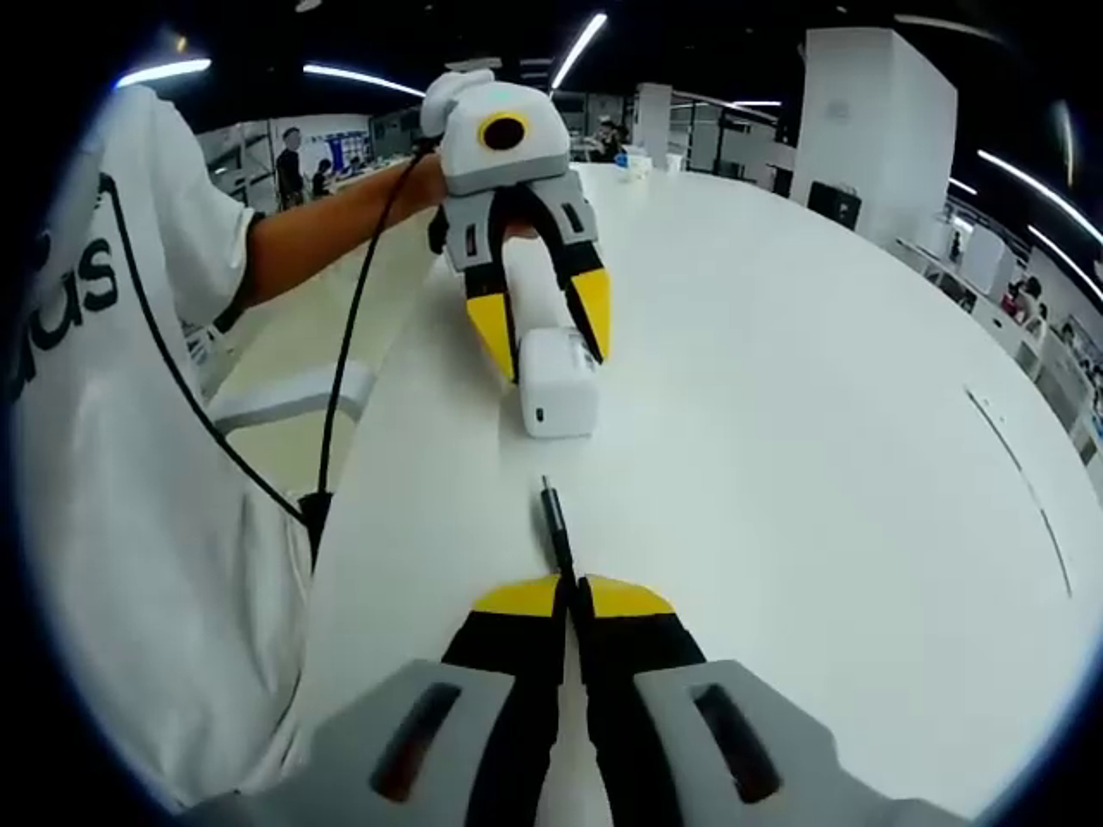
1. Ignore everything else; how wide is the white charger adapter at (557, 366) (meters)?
0.035 m
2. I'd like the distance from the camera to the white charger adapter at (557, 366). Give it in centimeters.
16.7 cm
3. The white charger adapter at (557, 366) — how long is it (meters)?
0.056 m
